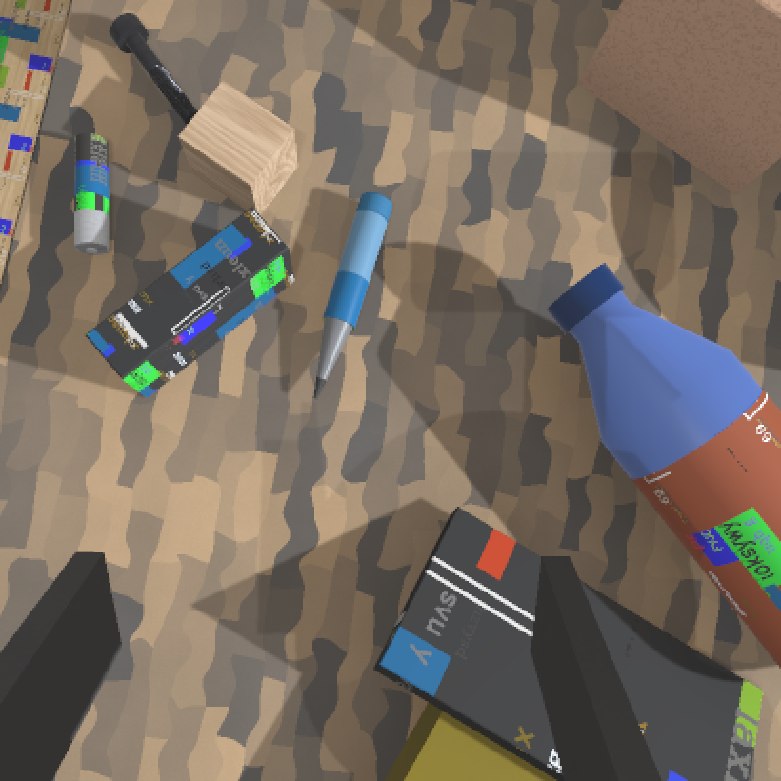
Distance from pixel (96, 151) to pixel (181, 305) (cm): 9 cm
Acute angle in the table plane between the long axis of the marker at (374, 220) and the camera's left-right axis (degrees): 74 deg
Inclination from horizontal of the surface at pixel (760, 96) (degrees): 90 deg
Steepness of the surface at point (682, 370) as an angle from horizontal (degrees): 25 deg
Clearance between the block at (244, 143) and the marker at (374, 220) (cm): 3 cm
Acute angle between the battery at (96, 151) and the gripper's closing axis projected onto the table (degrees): 87 deg
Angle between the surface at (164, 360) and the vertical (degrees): 0 deg
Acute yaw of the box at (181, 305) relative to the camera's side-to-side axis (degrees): 41 deg
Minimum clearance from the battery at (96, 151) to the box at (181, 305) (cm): 4 cm
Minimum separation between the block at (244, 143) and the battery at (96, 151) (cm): 4 cm
